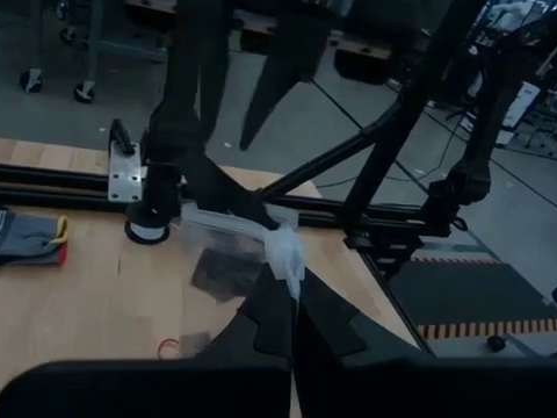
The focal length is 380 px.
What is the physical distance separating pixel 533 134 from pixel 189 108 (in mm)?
5869

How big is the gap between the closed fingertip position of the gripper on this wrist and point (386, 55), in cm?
17.6

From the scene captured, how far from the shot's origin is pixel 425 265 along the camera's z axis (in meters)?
2.092

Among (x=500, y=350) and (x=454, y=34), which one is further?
(x=500, y=350)

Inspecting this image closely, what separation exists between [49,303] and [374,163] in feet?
1.763

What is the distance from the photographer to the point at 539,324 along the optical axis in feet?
6.456

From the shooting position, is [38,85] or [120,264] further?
[38,85]

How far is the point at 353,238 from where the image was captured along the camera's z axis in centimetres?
72.5

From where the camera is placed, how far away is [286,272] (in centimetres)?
9.6

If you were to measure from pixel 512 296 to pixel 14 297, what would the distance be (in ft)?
7.720

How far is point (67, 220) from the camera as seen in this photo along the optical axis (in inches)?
20.60

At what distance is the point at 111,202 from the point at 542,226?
356.4 cm

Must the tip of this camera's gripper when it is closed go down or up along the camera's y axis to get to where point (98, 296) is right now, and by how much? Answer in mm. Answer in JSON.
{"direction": "down", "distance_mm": 86}

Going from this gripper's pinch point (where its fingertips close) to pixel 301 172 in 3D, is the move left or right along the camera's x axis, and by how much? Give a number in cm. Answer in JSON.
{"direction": "right", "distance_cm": 3.4}

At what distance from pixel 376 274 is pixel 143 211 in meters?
0.407

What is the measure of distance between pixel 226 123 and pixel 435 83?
8.072 feet

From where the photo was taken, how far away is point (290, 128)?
3279mm

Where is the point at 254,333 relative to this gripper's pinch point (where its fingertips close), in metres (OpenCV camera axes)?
(-0.007, 0.001, -0.046)

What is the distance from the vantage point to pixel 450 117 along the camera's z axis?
4644 mm

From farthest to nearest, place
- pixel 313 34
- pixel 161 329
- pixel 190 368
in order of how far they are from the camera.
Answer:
pixel 161 329, pixel 313 34, pixel 190 368

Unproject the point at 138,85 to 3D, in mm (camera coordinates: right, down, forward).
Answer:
(-1110, -979, 2909)

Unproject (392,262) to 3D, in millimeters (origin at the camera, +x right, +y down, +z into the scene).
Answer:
(252, 120, 851)

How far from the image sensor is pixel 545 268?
100.97 inches

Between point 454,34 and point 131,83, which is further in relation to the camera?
point 131,83

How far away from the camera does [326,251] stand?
0.677 m

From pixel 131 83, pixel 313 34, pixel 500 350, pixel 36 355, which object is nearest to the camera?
pixel 313 34

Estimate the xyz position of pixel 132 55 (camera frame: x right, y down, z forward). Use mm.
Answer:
(-985, -1038, 2473)
